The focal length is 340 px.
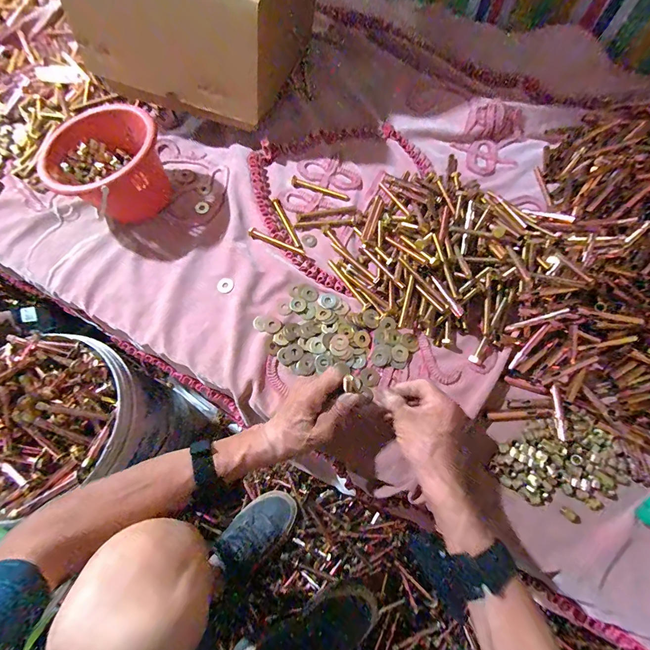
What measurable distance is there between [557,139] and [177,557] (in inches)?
34.26

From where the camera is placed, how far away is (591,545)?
0.413 meters

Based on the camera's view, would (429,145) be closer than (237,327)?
No

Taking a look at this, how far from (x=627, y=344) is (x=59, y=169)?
88.4cm

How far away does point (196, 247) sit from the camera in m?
0.553

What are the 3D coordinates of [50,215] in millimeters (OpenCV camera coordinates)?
(-461, -184, 565)

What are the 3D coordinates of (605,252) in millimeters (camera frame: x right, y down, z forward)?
(412, -107, 494)

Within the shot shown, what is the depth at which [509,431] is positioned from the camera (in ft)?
1.487

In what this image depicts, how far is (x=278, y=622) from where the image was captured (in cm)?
61.4

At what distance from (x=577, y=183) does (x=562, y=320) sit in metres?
0.294

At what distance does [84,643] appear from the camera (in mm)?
231

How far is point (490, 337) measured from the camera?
49.8 centimetres

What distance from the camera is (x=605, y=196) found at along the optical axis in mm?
564

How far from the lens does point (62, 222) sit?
22.47 inches

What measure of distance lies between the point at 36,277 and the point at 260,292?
0.364 meters

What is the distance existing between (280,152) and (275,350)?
15.23 inches

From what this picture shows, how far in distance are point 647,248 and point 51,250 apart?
3.088 ft

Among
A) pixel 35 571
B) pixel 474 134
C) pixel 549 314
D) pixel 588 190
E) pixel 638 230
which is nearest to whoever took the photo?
pixel 35 571

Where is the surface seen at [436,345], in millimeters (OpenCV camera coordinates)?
(165, 31, 499)

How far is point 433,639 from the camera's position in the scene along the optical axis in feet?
2.110

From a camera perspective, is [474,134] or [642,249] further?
[474,134]

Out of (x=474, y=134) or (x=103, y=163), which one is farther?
(x=474, y=134)

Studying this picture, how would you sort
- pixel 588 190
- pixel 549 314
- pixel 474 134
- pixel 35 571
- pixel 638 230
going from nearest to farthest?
1. pixel 35 571
2. pixel 549 314
3. pixel 638 230
4. pixel 588 190
5. pixel 474 134
